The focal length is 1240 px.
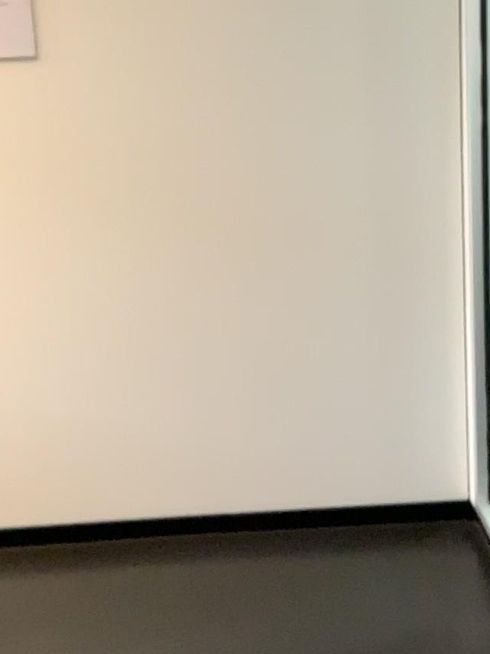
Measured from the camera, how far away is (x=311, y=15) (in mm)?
3533

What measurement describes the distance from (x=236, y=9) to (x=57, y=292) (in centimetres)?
100

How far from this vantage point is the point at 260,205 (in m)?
3.67

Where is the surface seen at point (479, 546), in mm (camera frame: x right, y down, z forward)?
(695, 647, 3713)

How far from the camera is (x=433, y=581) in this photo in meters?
3.55

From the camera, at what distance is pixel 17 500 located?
12.7ft

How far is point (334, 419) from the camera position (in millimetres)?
3835

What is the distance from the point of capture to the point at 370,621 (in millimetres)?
3346

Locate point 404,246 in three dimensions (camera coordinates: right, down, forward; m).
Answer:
(0.48, -0.24, 3.70)

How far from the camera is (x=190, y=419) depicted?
3.84 m

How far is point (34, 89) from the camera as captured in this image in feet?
11.8

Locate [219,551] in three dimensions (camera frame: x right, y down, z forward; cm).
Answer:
(-8, 68, 382)

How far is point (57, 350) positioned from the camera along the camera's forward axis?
12.4 ft
